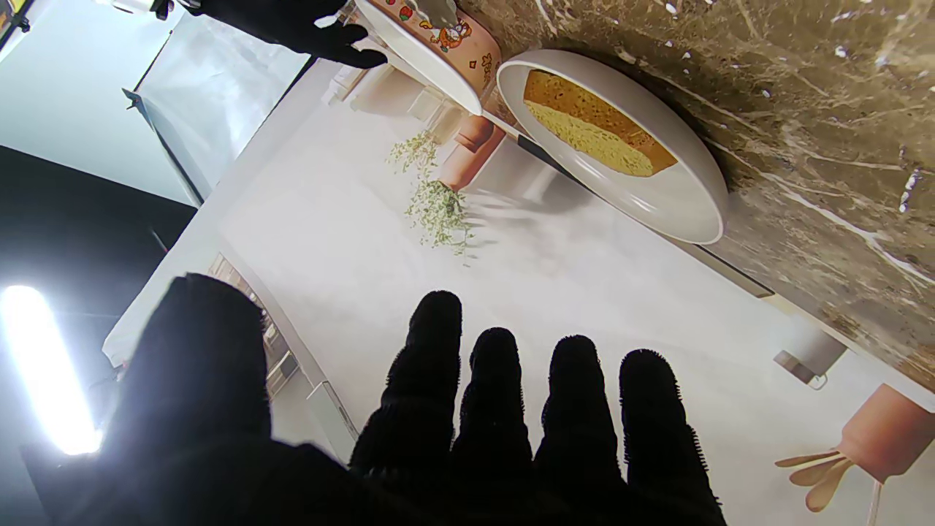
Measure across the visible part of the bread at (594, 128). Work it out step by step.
Actual span ≈ 13.9 cm
Endpoints: (526, 82), (659, 171)
Span in pixels = √((659 − 526)² + (171 − 82)²) = 160 px
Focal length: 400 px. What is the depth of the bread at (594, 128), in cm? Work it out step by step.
Depth = focal length × actual span ÷ span in pixels = 400 × 13.9 ÷ 160 = 34.8 cm
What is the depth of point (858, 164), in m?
0.22
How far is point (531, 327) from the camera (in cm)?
69.9
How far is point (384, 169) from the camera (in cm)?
91.2
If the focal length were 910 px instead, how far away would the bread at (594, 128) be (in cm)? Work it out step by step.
Depth = focal length × actual span ÷ span in pixels = 910 × 13.9 ÷ 160 = 79.1 cm
